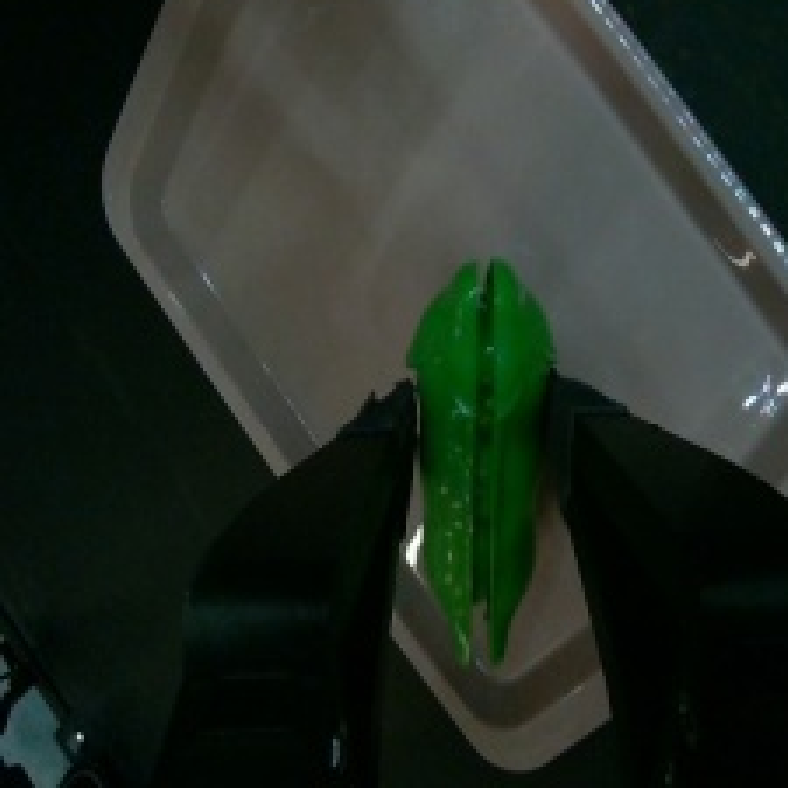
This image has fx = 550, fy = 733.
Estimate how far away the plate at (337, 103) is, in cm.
16.4
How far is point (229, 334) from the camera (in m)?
0.203
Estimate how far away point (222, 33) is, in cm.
18.5
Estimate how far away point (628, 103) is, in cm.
15.0
